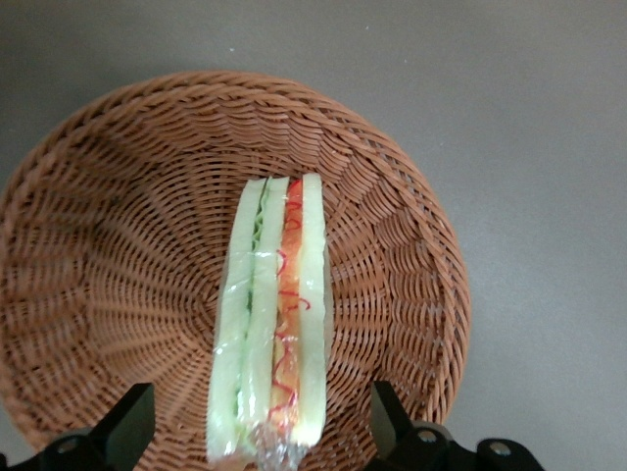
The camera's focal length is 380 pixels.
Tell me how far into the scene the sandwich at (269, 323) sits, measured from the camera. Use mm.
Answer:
167 mm
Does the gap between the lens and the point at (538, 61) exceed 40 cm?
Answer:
no
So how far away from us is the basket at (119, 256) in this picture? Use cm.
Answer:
26.0 cm
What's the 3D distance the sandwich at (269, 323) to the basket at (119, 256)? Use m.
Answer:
0.150 m
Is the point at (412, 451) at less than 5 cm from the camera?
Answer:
no
